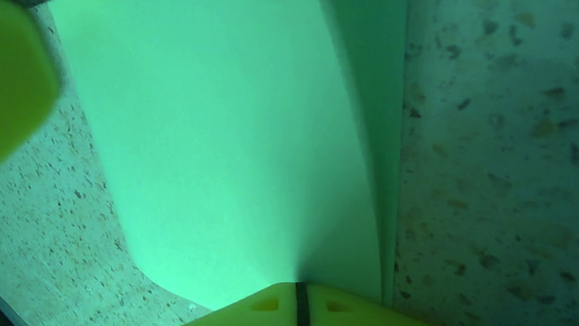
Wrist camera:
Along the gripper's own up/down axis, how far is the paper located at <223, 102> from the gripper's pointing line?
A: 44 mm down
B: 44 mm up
B

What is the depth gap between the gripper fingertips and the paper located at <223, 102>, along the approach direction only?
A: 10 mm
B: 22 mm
A

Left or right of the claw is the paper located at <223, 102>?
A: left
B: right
A

